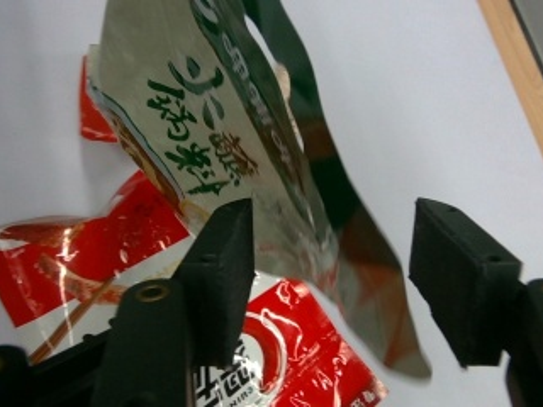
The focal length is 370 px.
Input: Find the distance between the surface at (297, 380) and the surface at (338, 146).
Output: 180 millimetres
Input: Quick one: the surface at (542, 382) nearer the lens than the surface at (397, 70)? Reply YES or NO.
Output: YES
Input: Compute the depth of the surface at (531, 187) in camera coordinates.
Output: 347 millimetres
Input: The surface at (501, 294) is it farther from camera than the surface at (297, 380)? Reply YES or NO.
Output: NO
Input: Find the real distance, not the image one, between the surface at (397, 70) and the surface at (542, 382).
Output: 339 millimetres
